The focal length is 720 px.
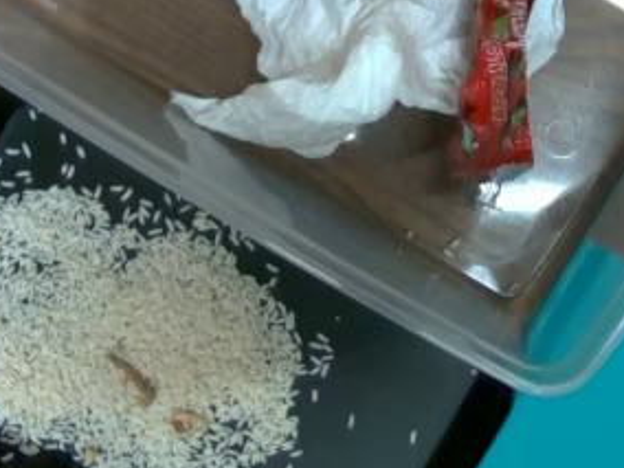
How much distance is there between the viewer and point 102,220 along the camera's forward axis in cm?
34.8

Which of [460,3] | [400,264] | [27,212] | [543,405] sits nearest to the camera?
[460,3]

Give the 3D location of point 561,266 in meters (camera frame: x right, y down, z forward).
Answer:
(0.117, 0.015, 0.322)

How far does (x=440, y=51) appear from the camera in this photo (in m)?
0.279

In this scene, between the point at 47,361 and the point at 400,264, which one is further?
the point at 47,361

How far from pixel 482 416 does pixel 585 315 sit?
0.100 meters

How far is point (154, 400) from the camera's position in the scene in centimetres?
35.2

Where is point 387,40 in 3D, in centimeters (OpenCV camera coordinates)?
(2.9, -7.3, 26.8)

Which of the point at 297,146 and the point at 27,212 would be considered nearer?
the point at 297,146

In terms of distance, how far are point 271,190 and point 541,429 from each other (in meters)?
0.171

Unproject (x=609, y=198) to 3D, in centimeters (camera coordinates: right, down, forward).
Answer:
(13.6, -1.6, 31.0)

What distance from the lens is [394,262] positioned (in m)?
0.304

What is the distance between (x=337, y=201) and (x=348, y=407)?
10.0cm

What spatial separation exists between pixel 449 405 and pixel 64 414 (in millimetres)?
183

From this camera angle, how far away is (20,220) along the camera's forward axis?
1.157 ft

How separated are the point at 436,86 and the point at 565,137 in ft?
0.254

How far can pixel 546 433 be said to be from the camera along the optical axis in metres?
0.331

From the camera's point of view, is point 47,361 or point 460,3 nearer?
point 460,3

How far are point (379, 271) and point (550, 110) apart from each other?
121 mm

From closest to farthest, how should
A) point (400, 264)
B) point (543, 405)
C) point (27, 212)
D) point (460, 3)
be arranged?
point (460, 3) → point (400, 264) → point (543, 405) → point (27, 212)

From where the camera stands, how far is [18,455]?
0.369m

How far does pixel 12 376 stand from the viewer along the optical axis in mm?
361

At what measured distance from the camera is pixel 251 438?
352mm
